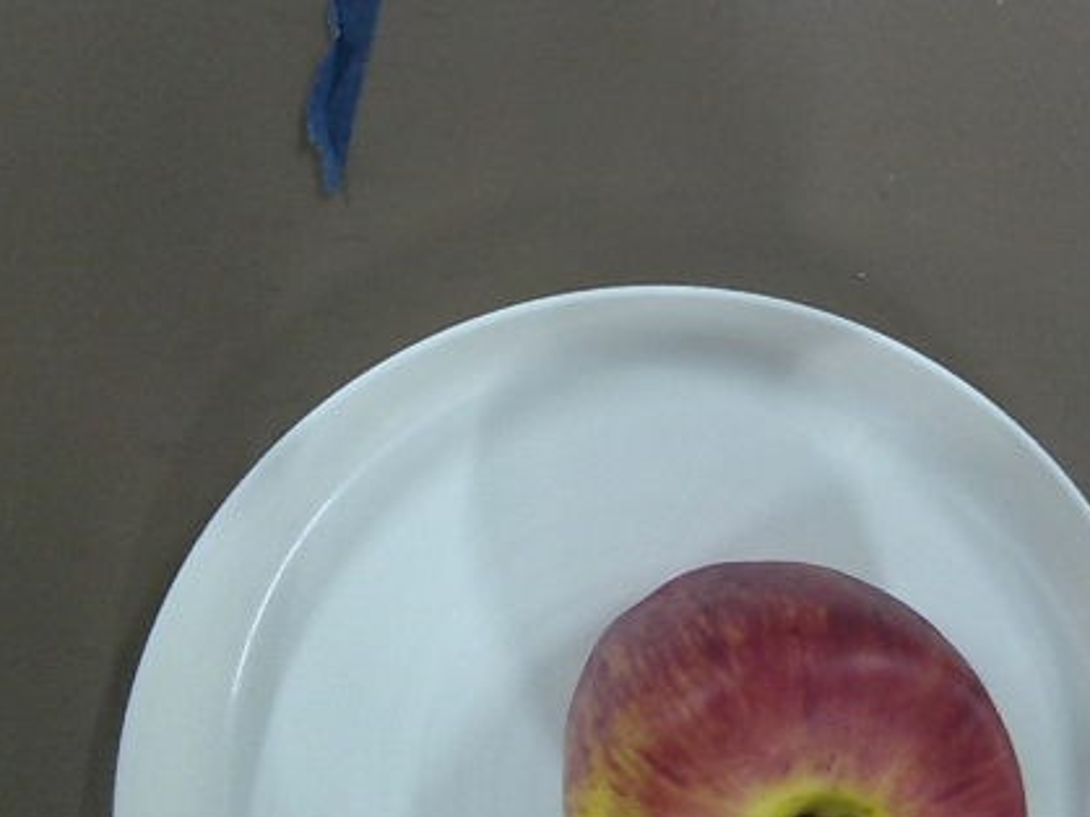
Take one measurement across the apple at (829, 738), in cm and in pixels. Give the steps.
Real size ~ 6.5 cm
Edge pixels: (568, 738), (1008, 738)
Size in pixels = 1008 - 568 = 440 px
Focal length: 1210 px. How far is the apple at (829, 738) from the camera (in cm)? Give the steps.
Depth = focal length * real size / size in pixels = 1210 * 6.5 / 440 = 17.9 cm
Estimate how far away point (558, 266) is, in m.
0.231
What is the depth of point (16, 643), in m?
0.228
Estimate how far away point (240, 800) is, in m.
0.221
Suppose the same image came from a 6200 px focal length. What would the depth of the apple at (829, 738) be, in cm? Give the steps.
Depth = focal length * real size / size in pixels = 6200 * 6.5 / 440 = 91.6 cm
